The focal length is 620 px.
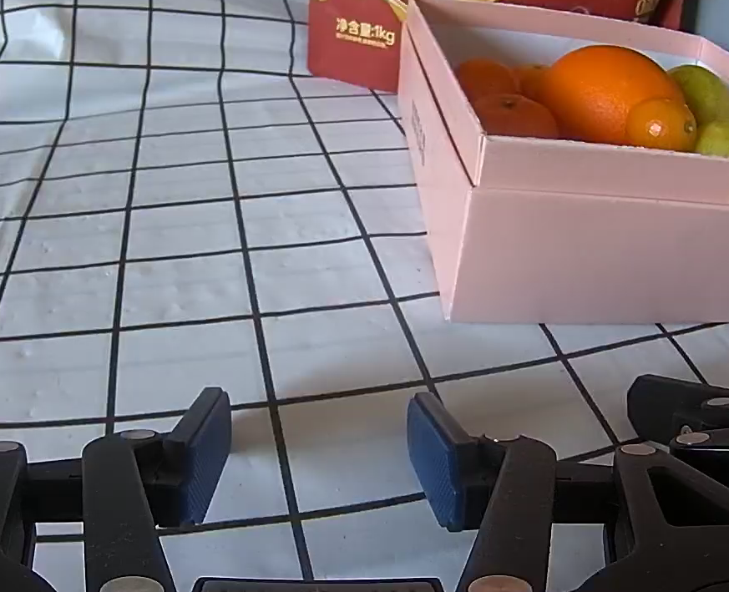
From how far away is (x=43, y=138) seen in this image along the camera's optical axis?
30.7cm

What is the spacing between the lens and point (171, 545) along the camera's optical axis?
0.137 meters

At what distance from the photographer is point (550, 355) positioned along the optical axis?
19.9 centimetres

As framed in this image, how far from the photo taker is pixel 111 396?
0.172 meters

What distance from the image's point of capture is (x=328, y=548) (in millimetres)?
141

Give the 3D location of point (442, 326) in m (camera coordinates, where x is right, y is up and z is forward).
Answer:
(0.026, -0.010, 0.208)

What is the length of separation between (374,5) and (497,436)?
278 mm

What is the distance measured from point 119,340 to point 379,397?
0.280 feet

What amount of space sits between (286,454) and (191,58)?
0.926 feet

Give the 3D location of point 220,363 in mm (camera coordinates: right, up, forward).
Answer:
(-44, -21, 187)

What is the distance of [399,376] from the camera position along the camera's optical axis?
18.9cm

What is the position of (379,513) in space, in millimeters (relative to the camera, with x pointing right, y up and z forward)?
(4, -55, 150)

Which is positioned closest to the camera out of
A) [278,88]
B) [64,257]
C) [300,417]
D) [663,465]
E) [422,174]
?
[663,465]

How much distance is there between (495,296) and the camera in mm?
202

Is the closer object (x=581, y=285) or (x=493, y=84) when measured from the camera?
(x=581, y=285)

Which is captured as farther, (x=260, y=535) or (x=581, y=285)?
(x=581, y=285)

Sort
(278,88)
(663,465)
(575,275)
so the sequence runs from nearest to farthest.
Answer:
(663,465) < (575,275) < (278,88)

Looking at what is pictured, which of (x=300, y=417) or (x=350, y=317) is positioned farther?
(x=350, y=317)

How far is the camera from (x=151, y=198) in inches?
10.27

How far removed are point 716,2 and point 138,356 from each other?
430 millimetres

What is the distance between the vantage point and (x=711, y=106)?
274mm

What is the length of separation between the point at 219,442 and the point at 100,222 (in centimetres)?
15.3

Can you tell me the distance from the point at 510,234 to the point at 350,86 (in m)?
0.231
